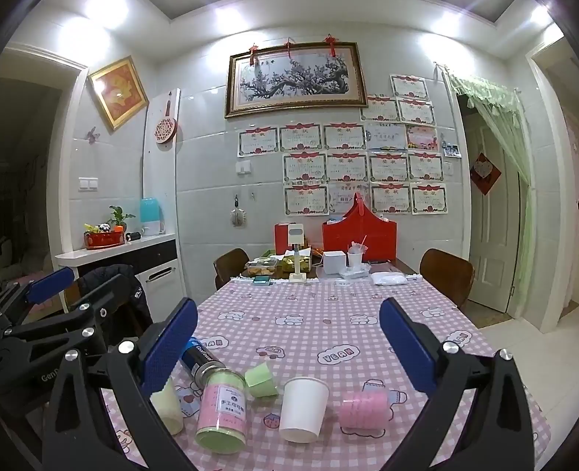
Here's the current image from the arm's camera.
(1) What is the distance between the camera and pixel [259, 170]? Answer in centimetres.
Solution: Depth: 143.5 centimetres.
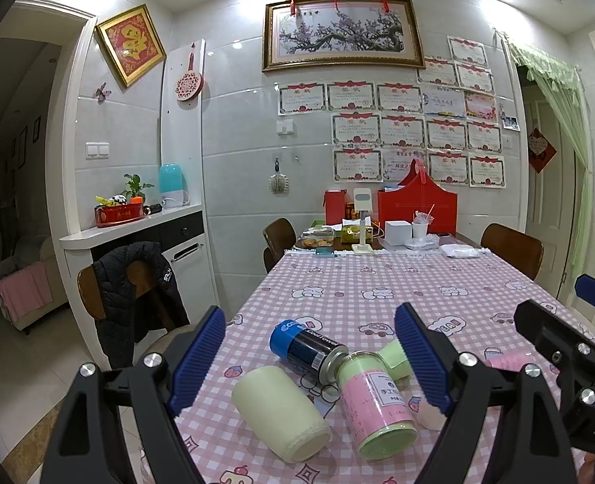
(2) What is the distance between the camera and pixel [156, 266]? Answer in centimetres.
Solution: Depth: 91.6 centimetres.
